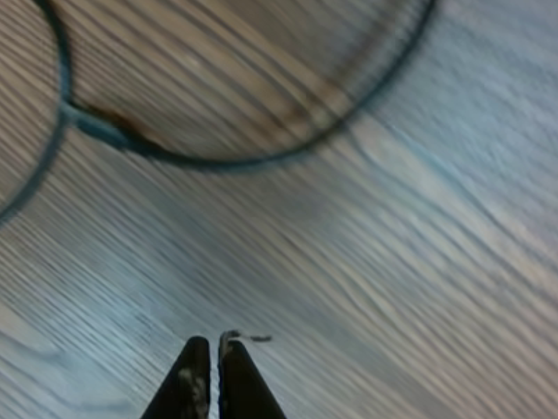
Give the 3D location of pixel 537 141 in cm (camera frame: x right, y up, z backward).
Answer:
(9.0, 2.4, -17.1)

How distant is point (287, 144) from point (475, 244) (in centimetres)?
8.0

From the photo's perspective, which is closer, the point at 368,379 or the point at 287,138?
the point at 287,138

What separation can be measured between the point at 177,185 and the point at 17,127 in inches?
2.80

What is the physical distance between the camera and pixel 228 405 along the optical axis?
0.214 feet

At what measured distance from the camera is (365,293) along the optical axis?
18.5 centimetres

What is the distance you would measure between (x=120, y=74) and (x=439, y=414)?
188 mm

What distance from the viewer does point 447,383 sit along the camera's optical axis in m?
0.193

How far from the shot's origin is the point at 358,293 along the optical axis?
0.185 m

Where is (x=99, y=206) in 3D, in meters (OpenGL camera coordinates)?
(-0.074, 0.001, -0.179)

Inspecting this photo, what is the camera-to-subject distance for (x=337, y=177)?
0.175 meters

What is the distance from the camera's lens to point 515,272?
182mm

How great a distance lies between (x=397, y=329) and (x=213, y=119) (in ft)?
0.362

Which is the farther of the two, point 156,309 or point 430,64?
point 156,309

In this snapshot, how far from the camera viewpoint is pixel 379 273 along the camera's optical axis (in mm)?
183

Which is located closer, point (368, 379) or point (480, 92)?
point (480, 92)

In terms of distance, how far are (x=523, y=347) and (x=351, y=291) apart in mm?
69

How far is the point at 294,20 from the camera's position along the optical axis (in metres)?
0.163

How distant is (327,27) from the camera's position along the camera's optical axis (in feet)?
0.535

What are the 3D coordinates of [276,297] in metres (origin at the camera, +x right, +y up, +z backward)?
(-0.002, -0.036, -0.186)

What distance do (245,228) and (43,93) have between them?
9.8cm
